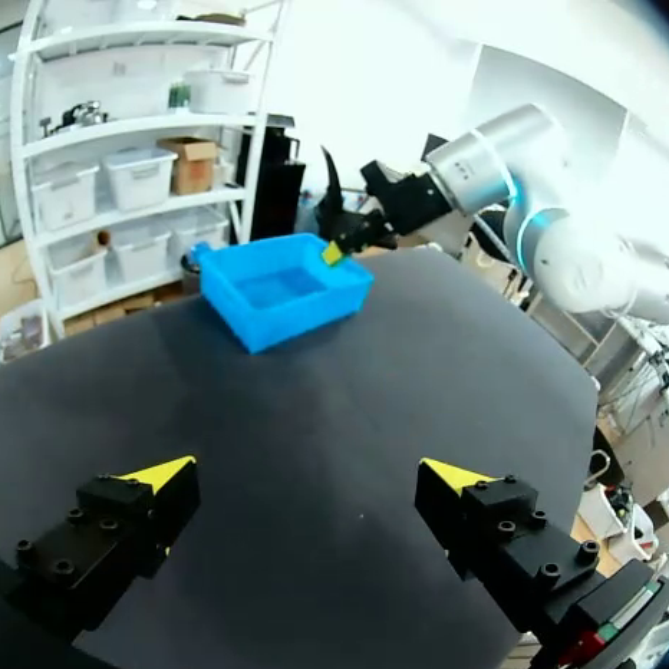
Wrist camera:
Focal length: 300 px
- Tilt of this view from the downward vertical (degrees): 51
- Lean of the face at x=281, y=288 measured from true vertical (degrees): 87
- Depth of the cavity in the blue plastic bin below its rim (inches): 2.7
